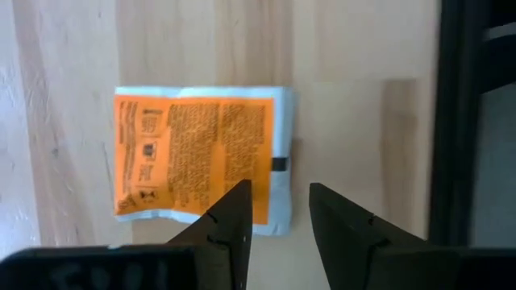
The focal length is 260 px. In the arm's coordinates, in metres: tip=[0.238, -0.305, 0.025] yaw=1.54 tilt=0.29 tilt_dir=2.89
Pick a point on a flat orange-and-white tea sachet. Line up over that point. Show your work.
Flat orange-and-white tea sachet: pixel (200, 153)
Going straight down, the gripper lands at: (280, 187)
Offset right in the image ≈ -0.037 m
Offset up in the image ≈ 0.016 m
Image right, in the arm's axes = (cos(yaw), sin(yaw)) = (cos(1.54), sin(1.54)) = (0.031, 1.000)
Image up, in the arm's axes = (-sin(yaw), cos(yaw)) = (-1.000, 0.031)
Move = offset right * image right + offset up * image up = -0.037 * (0.031, 1.000) + 0.016 * (-1.000, 0.031) = (-0.017, -0.037) m
New position = tip + move = (0.238, -0.305) + (-0.017, -0.037) = (0.221, -0.342) m
Length of the move = sqrt((-0.017)^2 + (-0.037)^2) = 0.041 m
Already lined up (within 0.02 m)? 0.041 >= 0.02, so no
